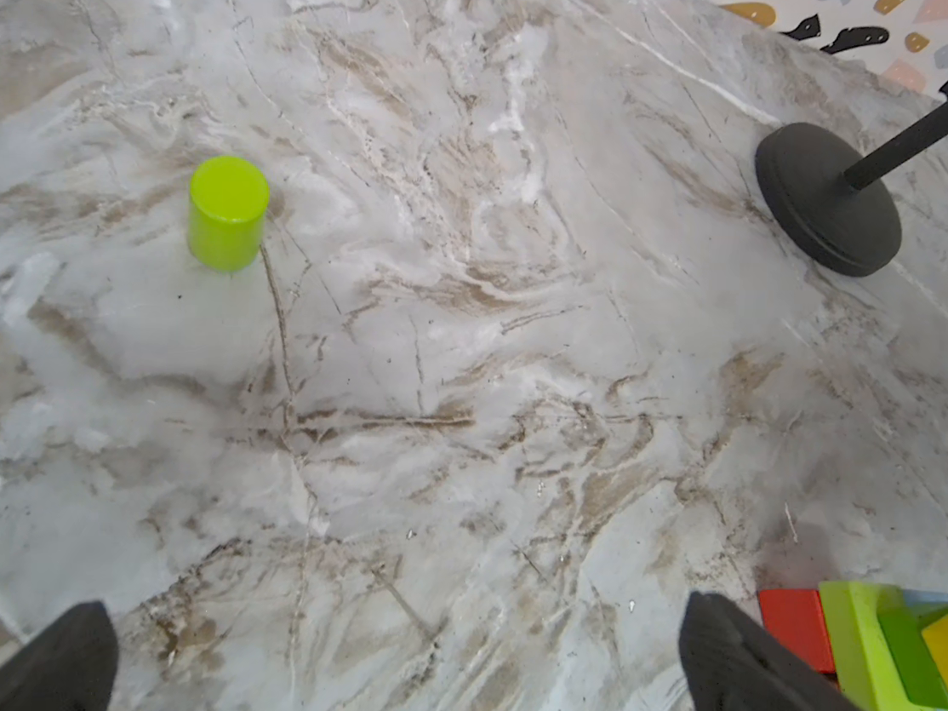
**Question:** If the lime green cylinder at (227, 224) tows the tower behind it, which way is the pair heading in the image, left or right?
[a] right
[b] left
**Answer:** b

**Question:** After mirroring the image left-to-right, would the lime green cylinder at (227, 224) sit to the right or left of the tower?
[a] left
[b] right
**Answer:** b

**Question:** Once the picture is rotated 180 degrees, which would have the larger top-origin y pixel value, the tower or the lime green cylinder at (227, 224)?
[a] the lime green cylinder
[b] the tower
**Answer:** a

